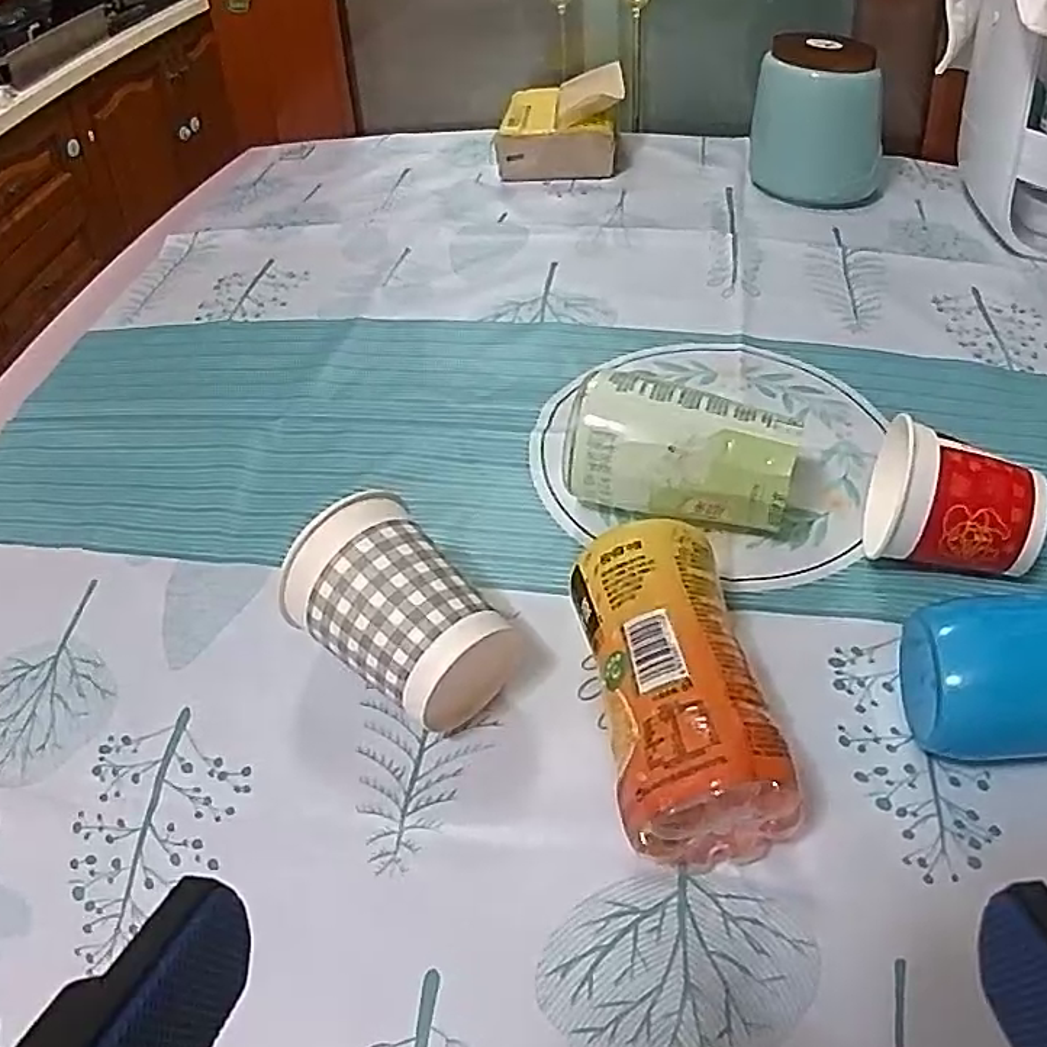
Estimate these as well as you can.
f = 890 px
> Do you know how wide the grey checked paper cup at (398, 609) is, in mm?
59 millimeters
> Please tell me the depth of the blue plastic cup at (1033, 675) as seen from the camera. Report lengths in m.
0.327 meters
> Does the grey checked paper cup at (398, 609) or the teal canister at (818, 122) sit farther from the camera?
The teal canister
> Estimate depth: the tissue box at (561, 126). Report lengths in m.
0.706 meters
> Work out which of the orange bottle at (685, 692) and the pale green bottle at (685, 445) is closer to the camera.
The orange bottle
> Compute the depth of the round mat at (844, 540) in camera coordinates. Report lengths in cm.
44.8 centimeters
